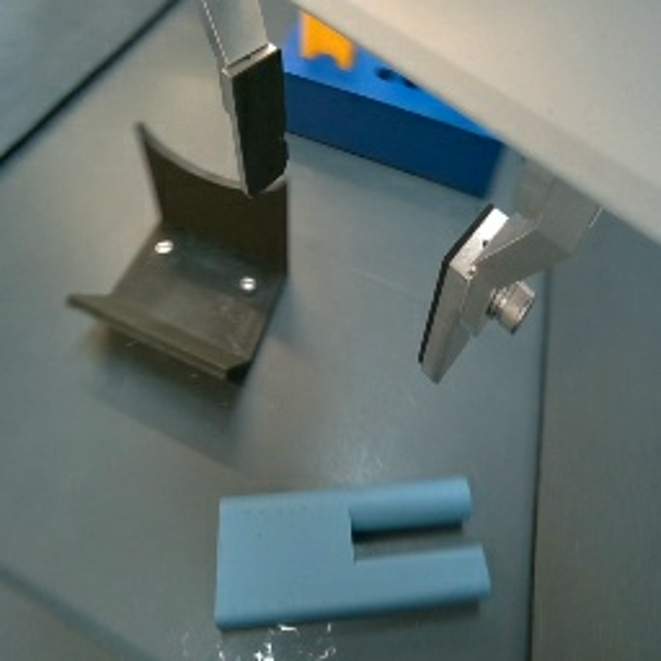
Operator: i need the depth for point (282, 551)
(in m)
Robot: about 0.222 m
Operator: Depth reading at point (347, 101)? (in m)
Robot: about 0.382 m
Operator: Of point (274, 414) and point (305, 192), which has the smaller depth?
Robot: point (274, 414)
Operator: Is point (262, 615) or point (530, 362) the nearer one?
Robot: point (262, 615)
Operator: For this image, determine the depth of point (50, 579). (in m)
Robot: about 0.227 m
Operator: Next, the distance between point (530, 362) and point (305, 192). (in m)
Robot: about 0.225 m
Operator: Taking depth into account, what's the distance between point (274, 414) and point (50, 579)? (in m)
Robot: about 0.147 m
